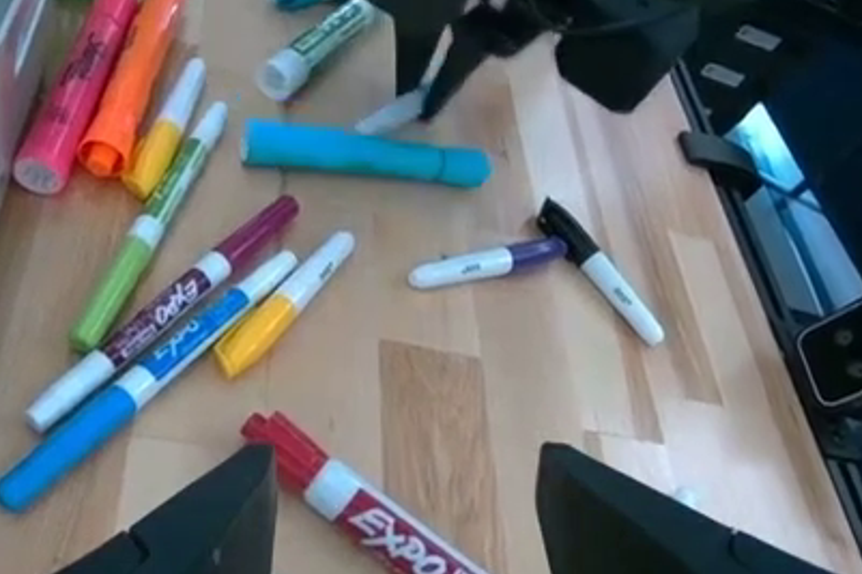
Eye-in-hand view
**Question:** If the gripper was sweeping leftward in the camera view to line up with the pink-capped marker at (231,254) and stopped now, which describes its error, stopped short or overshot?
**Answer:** stopped short

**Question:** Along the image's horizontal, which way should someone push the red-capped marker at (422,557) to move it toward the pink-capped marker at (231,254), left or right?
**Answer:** left

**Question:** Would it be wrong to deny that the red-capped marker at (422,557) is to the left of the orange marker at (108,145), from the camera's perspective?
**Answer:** no

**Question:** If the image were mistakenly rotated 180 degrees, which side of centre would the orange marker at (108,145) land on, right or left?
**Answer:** right

